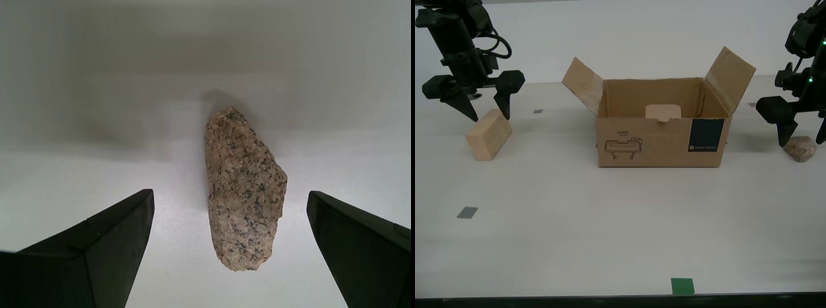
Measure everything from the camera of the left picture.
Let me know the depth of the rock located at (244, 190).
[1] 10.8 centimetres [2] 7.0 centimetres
1
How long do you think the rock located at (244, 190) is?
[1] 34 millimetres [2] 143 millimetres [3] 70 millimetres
3
